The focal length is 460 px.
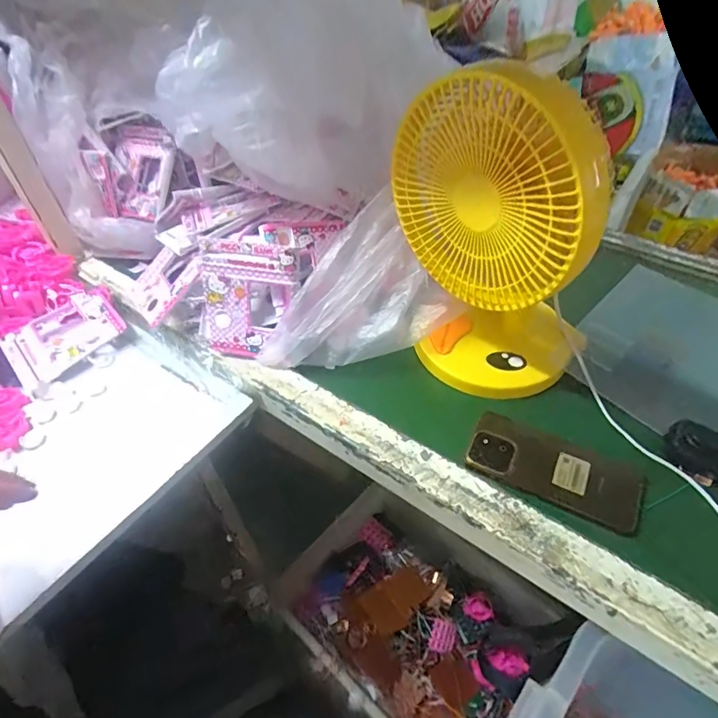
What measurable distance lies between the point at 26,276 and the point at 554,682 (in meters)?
0.85

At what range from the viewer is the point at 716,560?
1.367ft

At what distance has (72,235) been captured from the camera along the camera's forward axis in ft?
2.41

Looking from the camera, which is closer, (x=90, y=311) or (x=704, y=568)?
(x=704, y=568)

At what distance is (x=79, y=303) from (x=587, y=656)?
0.74 metres

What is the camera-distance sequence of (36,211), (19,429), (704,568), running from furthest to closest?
(36,211) > (19,429) > (704,568)

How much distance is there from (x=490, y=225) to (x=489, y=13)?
138.7cm

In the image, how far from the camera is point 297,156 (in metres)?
0.60

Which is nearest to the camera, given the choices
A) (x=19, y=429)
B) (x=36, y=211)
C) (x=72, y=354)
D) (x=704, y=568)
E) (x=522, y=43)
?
(x=704, y=568)

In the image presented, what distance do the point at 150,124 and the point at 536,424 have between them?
0.70m

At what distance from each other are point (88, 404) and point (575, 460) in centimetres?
57.2

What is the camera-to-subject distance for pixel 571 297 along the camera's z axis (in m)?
0.75

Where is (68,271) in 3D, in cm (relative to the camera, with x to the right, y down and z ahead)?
(-45.2, -13.6, 71.7)

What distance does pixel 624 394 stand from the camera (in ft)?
1.76

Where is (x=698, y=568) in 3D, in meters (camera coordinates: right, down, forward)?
(0.310, 0.190, 0.420)

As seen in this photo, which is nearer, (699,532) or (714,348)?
(699,532)

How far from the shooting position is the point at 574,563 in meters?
0.41

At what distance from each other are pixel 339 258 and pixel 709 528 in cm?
45.9

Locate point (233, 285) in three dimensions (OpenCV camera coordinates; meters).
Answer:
(-0.151, -0.088, 0.554)

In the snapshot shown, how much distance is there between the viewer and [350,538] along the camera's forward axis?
0.94m

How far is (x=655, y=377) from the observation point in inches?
21.96

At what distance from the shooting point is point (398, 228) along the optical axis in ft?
1.77

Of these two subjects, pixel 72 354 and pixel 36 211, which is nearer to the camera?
pixel 72 354
